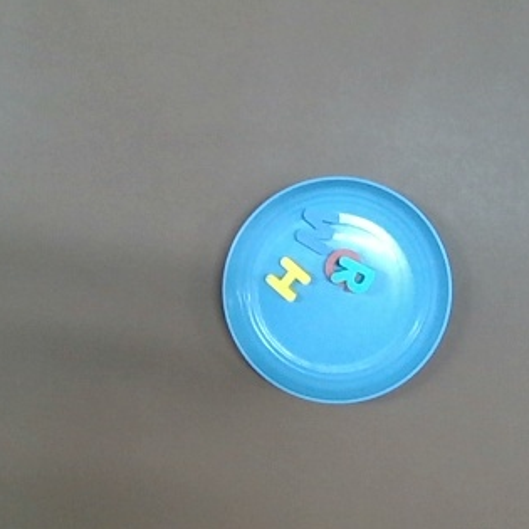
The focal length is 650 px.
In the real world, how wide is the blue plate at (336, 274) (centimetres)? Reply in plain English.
Roughly 20 cm.
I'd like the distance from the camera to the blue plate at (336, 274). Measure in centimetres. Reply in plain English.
The depth is 57 cm.
